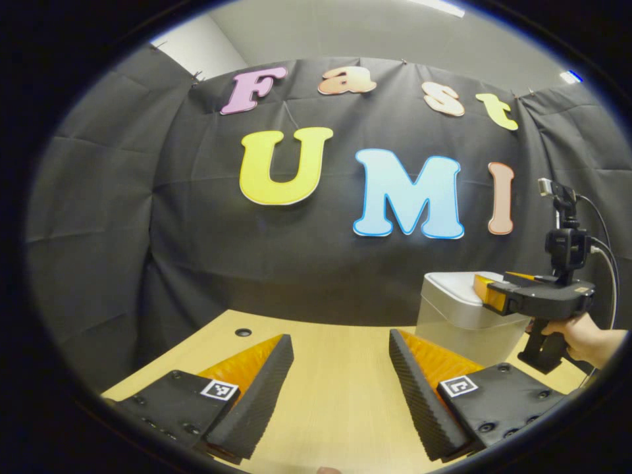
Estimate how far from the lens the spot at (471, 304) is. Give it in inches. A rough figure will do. ~9 inches.
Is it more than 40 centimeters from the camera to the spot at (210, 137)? Yes.
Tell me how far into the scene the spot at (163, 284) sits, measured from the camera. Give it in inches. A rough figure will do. ~32 inches.
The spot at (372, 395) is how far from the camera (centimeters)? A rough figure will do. ~33 centimeters.
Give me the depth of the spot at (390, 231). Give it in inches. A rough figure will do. ~27 inches.
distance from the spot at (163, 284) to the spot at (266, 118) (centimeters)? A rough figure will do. ~96 centimeters.
